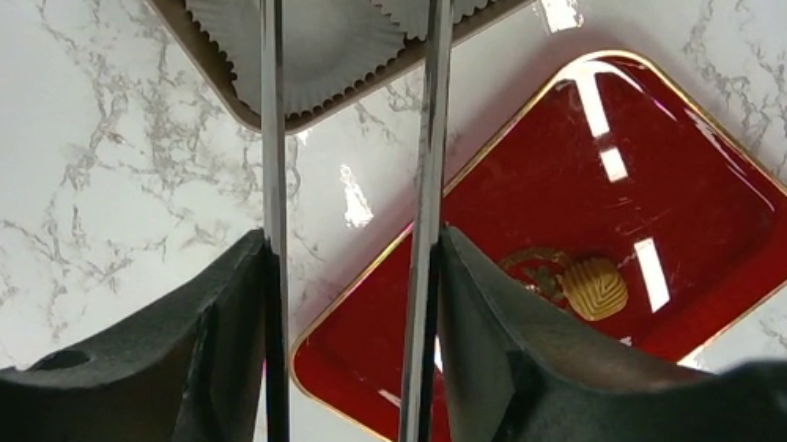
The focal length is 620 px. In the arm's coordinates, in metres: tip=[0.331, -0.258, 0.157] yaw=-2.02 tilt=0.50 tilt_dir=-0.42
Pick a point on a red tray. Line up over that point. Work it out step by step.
Red tray: at (609, 176)
Going straight down, the gripper lands at: (360, 87)
Offset right in the picture: about 0.120 m
Offset up in the picture: about -0.044 m
Picture right, in the arm's axes = (cos(yaw), sin(yaw)) = (cos(-2.02), sin(-2.02)) = (-0.434, -0.901)
Picture up, in the arm's axes = (-sin(yaw), cos(yaw)) = (0.901, -0.434)
Move = offset right * picture right + offset up * picture up = 0.120 * (-0.434, -0.901) + (-0.044) * (0.901, -0.434) = (-0.092, -0.089) m
New position = tip + move = (0.331, -0.258) + (-0.092, -0.089) = (0.239, -0.347) m
Length of the move = sqrt((-0.092)^2 + (-0.089)^2) = 0.128 m
Already lined up (within 0.02 m)? 0.128 >= 0.02, so no
